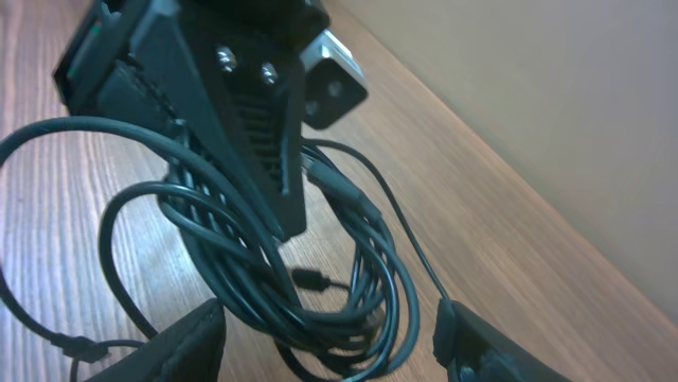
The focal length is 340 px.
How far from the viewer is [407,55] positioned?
65.0 centimetres

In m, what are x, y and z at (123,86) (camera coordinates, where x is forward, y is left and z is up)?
(0.115, 0.072, 0.035)

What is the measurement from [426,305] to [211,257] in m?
0.28

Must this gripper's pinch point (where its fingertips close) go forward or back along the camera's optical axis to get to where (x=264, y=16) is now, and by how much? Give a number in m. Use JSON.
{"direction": "forward", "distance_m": 0.033}

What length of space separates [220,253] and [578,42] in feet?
1.66

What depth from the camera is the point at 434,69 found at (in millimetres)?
609

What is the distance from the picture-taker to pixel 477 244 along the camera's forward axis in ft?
1.33

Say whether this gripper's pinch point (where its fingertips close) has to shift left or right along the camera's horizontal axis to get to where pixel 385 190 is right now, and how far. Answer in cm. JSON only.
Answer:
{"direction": "right", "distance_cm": 6.1}

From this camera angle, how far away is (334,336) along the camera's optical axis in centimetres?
10.6

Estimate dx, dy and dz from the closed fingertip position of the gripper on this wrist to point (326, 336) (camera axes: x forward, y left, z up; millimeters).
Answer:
(10, 2, -10)

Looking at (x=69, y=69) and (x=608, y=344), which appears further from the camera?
(x=608, y=344)

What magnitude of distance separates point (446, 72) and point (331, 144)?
0.28 metres

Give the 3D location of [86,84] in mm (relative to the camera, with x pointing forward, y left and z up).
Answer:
(123, 90, 38)

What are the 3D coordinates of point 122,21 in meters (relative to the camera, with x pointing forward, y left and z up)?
(0.110, 0.069, 0.054)

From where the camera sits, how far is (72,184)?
1.083ft

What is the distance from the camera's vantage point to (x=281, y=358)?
0.909 ft

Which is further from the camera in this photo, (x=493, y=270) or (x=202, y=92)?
(x=493, y=270)

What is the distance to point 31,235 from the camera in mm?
292

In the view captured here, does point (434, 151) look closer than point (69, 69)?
No

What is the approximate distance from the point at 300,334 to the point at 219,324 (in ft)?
0.08

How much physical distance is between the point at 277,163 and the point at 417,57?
1.917 feet

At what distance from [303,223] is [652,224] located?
48.3cm

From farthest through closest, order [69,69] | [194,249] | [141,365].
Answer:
[69,69], [194,249], [141,365]

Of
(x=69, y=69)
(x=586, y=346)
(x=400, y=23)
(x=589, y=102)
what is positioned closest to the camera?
(x=69, y=69)

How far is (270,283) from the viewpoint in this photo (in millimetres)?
102

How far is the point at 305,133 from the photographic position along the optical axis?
1.496ft

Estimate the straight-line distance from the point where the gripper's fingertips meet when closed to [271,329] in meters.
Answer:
0.02
